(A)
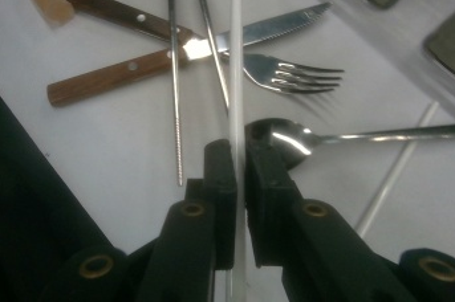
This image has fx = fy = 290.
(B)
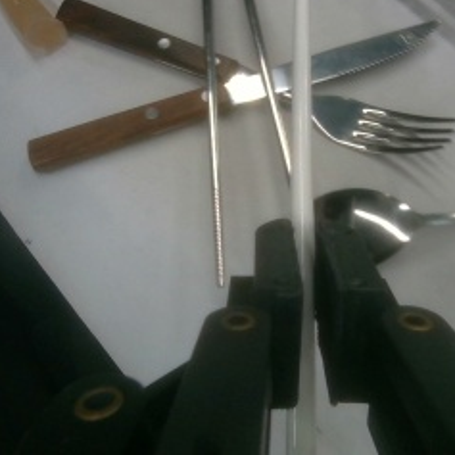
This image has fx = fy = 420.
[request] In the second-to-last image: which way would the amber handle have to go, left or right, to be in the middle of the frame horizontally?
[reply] right
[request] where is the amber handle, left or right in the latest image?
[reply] left
